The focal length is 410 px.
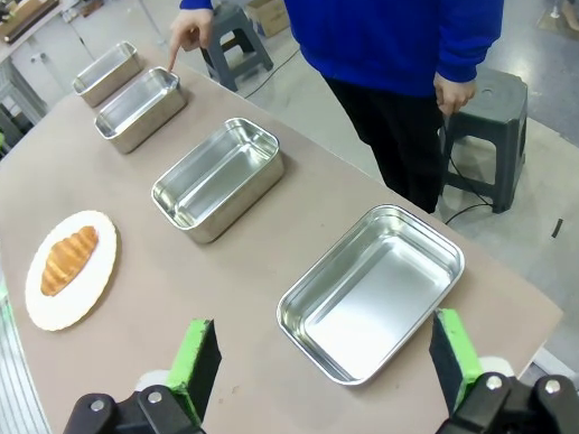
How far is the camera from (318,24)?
732 millimetres

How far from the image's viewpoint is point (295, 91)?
2.122 m

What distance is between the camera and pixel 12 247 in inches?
28.27

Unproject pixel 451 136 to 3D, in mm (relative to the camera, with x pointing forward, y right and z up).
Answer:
(1284, 551, 273)

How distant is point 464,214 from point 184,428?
1.480 metres

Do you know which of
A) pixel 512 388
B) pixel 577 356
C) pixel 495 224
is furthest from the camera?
pixel 495 224

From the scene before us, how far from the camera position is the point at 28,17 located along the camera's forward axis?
71.55 inches

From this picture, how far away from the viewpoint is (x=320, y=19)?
0.716 metres

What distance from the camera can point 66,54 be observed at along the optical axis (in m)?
3.325

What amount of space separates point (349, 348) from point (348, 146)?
1.447 metres

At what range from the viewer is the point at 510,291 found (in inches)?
15.78

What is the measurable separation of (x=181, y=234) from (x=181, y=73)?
44.4cm

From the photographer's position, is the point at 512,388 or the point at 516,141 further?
the point at 516,141

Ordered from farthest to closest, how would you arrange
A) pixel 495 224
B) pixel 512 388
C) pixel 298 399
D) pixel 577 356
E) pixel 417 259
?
1. pixel 495 224
2. pixel 577 356
3. pixel 417 259
4. pixel 298 399
5. pixel 512 388

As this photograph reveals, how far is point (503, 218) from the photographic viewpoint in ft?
4.388

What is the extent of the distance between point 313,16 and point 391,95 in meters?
0.247

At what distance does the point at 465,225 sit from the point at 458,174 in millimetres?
192

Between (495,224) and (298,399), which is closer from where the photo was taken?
(298,399)

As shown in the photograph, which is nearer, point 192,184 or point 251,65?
point 192,184

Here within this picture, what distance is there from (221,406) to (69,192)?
55.0 centimetres

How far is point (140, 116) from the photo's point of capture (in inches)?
27.77

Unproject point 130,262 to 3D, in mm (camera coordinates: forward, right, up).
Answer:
(588, -244, -71)

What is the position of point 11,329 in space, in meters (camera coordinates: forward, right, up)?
(0.779, -0.661, -0.268)
